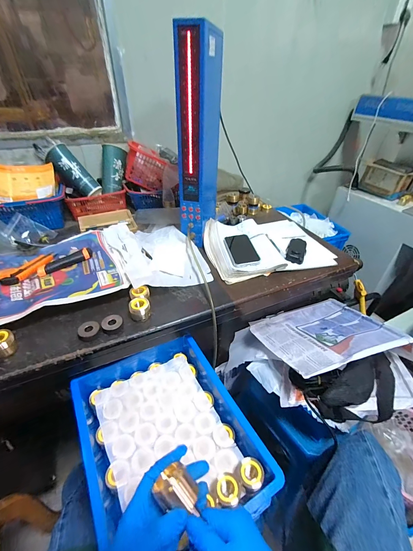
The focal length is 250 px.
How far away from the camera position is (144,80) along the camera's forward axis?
89.9 centimetres

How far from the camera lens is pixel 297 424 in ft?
2.153

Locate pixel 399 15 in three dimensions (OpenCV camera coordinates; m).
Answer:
(0.768, -1.033, 1.011)

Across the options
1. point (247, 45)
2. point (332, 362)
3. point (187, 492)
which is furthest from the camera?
point (247, 45)

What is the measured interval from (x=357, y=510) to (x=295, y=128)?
1344 mm

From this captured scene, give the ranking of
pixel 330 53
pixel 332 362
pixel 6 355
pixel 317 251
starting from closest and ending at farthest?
pixel 6 355, pixel 332 362, pixel 317 251, pixel 330 53

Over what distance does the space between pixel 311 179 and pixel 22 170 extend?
1.268 m

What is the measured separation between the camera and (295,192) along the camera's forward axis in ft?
4.507

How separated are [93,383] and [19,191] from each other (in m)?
0.596

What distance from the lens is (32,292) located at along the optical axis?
1.798 feet

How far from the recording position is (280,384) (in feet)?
2.085

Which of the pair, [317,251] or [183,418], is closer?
[183,418]

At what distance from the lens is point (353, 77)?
1125 mm

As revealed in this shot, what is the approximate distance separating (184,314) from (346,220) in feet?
3.615

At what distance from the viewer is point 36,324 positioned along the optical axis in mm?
512

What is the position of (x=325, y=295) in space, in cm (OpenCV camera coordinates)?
(50.5, 8.7, 107.6)

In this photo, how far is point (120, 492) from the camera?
16.09 inches

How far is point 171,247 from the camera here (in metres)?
0.692

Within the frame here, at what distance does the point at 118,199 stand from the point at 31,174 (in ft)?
0.825

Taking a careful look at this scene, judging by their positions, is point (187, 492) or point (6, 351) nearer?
point (187, 492)

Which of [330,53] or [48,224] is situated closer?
[48,224]

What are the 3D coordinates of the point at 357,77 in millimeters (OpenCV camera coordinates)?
(671, -879, 1133)

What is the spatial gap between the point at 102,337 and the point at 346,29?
55.44 inches
